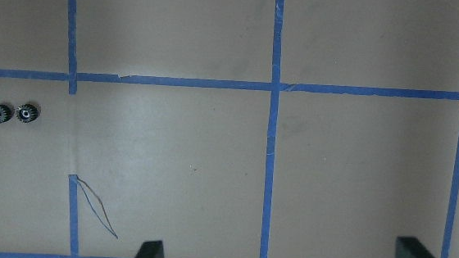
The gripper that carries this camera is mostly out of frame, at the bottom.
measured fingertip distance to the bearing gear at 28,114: 16in.
